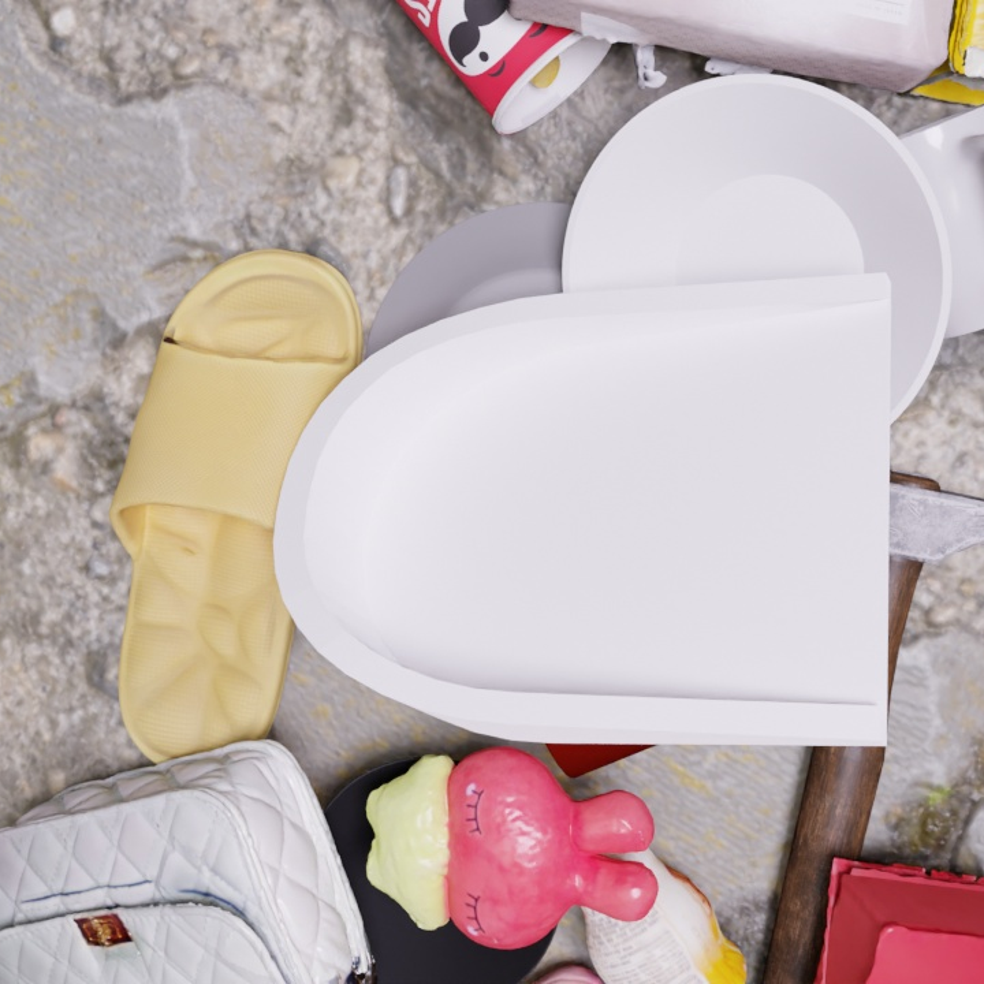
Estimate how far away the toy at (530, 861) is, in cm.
55.9
